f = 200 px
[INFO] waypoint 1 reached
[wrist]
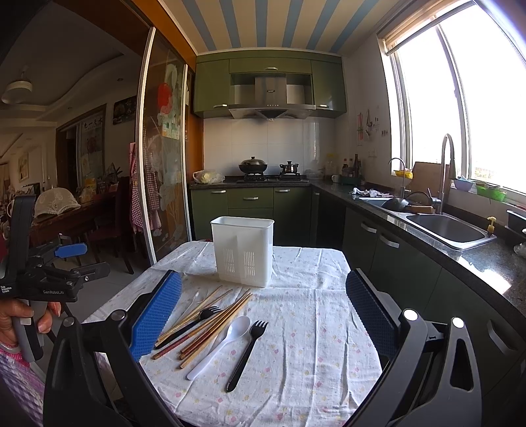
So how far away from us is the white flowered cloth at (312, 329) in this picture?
332 millimetres
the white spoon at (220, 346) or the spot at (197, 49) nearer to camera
the white spoon at (220, 346)
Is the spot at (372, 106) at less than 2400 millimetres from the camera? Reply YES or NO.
YES
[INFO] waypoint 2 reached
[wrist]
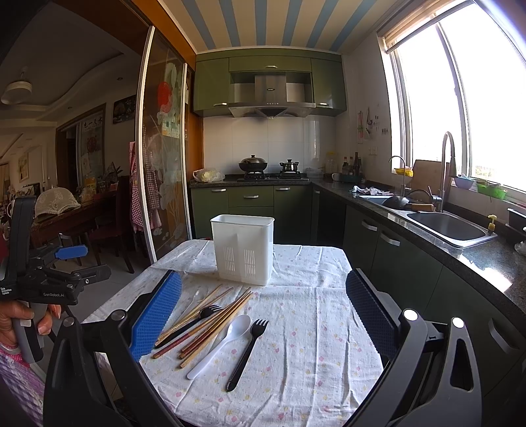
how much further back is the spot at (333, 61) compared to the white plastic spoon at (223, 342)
1473 millimetres
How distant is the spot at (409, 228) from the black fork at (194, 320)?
723 millimetres
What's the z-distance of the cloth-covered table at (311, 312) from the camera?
371 millimetres
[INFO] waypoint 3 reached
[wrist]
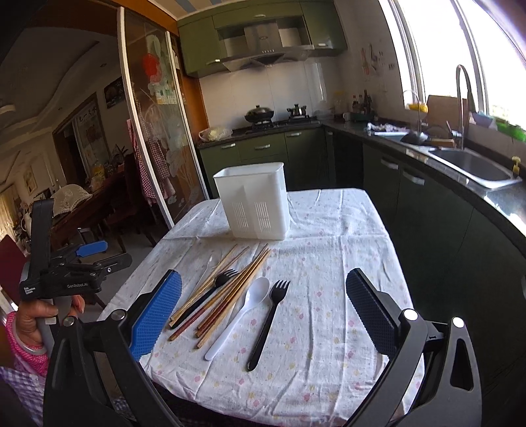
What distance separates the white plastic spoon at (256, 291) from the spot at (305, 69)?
2531 millimetres
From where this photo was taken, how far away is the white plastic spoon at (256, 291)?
329 millimetres
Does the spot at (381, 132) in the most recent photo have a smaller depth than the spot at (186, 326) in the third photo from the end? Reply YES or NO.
NO
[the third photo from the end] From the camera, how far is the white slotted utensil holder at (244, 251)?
459 millimetres
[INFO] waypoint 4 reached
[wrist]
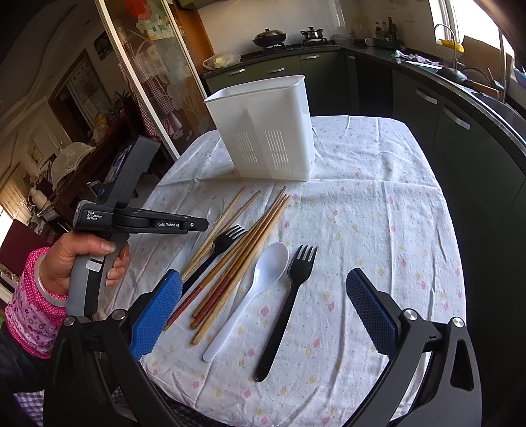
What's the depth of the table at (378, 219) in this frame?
237 millimetres
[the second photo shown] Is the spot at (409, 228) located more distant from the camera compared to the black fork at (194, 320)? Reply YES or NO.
YES
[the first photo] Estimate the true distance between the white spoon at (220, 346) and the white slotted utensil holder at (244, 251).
224 millimetres
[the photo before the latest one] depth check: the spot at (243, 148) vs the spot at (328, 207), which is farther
the spot at (243, 148)
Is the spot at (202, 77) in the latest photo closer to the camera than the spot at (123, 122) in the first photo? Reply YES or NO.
YES
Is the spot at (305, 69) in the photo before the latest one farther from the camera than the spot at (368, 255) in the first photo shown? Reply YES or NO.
YES
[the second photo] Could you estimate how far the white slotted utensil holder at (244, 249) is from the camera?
457 millimetres
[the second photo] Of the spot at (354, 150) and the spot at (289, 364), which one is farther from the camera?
the spot at (354, 150)
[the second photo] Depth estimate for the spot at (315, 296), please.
419 millimetres
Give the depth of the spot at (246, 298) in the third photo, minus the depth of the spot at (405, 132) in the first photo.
-973 millimetres
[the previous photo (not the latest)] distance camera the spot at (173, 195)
1448 millimetres
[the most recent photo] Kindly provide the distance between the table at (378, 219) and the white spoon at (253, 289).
183 millimetres
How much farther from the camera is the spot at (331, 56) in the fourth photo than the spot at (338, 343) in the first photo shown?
942 millimetres
